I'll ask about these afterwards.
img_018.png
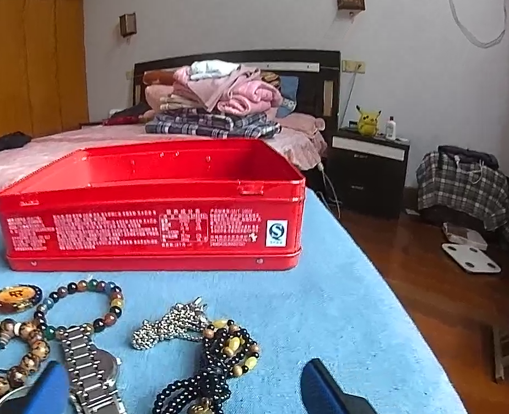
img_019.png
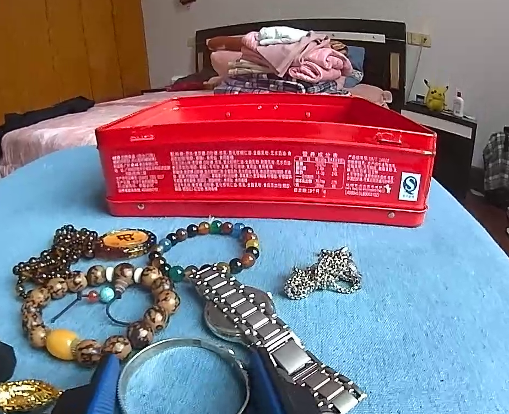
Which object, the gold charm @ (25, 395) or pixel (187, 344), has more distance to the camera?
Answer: pixel (187, 344)
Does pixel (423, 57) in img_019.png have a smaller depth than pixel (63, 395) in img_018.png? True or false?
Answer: false
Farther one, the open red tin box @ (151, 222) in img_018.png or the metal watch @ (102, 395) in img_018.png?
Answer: the open red tin box
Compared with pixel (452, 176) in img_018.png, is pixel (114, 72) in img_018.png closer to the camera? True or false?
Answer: false
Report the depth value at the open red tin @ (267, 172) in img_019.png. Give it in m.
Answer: about 0.223 m
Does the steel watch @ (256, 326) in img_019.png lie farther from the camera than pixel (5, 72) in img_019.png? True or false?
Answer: false
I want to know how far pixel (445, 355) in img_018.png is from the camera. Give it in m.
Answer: about 0.876 m
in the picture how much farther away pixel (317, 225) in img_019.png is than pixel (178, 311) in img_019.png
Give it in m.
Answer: about 0.082 m
